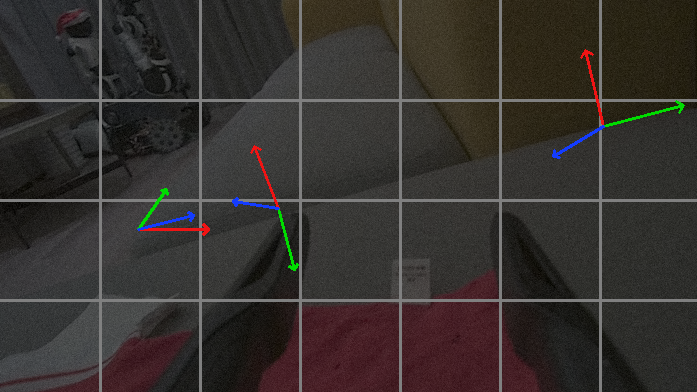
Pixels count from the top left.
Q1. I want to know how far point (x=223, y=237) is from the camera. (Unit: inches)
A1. 21.4 in.

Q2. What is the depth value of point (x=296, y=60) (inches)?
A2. 83.7 in.

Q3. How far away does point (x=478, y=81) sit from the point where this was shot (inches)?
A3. 24.0 in.

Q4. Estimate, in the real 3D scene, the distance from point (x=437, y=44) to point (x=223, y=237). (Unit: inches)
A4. 18.6 in.

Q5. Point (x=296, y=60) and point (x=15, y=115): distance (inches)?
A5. 74.4 in.

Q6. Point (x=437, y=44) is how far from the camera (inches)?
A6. 30.0 in.

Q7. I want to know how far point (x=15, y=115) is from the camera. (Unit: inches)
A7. 113.4 in.

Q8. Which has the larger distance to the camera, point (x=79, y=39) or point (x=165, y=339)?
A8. Point (x=79, y=39).

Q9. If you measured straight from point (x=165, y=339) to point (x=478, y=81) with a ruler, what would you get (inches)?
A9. 18.9 in.

